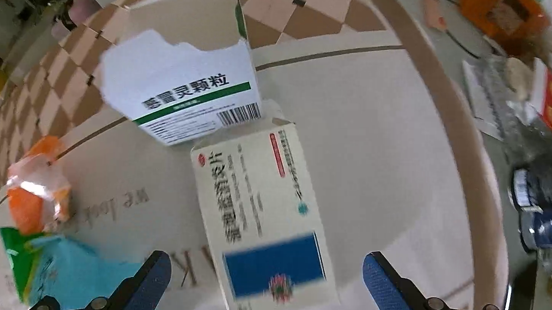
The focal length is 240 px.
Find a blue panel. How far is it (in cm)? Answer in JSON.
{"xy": [271, 263], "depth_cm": 14.1}
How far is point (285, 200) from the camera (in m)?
0.145
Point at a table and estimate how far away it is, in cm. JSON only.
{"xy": [401, 164], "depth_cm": 15.6}
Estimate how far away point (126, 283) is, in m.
0.073
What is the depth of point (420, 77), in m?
0.157
